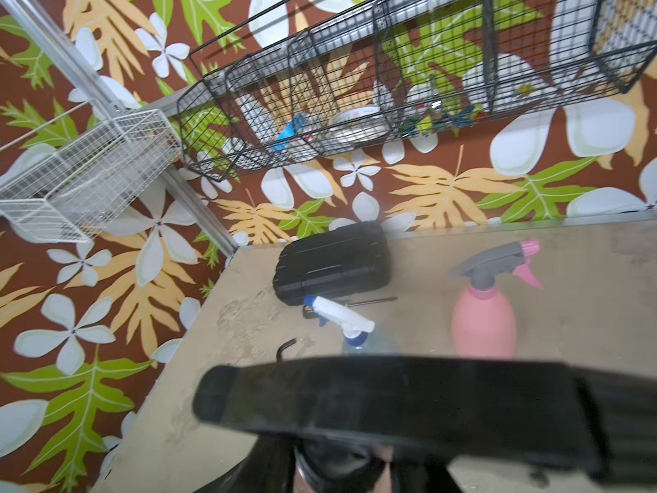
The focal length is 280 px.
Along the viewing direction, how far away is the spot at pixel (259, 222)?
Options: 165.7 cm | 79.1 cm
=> 79.1 cm
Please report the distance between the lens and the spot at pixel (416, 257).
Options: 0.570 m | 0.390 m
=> 0.570 m
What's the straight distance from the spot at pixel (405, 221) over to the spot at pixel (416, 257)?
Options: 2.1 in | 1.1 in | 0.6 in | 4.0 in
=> 4.0 in
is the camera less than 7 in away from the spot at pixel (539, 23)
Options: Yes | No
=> No
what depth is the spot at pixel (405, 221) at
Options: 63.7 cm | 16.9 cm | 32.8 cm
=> 63.7 cm
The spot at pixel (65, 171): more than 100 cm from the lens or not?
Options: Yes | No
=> No
